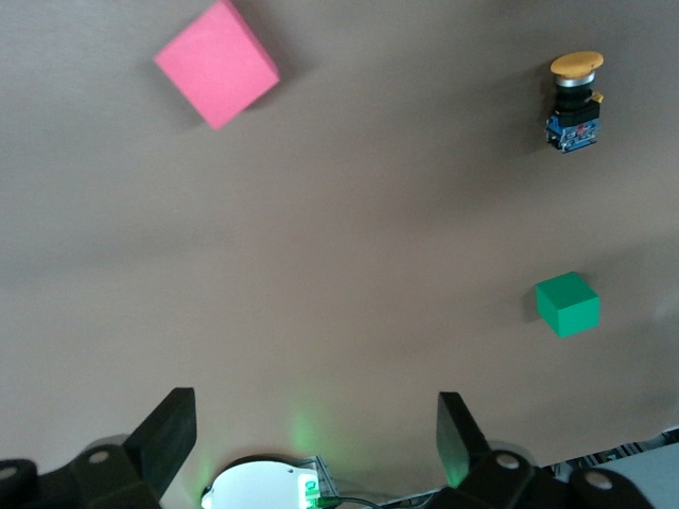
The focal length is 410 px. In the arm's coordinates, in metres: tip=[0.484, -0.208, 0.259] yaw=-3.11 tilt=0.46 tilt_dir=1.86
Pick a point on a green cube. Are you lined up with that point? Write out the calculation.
Green cube: pixel (567, 302)
Spot straight below the gripper: (295, 183)
Gap right in the image ≈ 0.298 m
Gap up in the image ≈ -0.151 m
Image right, in the arm's axes = (cos(yaw), sin(yaw)) = (cos(-3.11), sin(-3.11)) = (-1.000, -0.032)
Image up, in the arm's axes = (-sin(yaw), cos(yaw)) = (0.032, -1.000)
Move = gap right × image right + gap up × image up = 0.298 × (-1.000, -0.032) + (-0.151) × (0.032, -1.000) = (-0.303, 0.141) m
Target = tip + move = (0.484, -0.208) + (-0.303, 0.141) = (0.181, -0.067) m
Length of the move = √((-0.303)² + 0.141²) = 0.334 m
Lined up (within 0.02 m)? 0.334 ≥ 0.02, so no
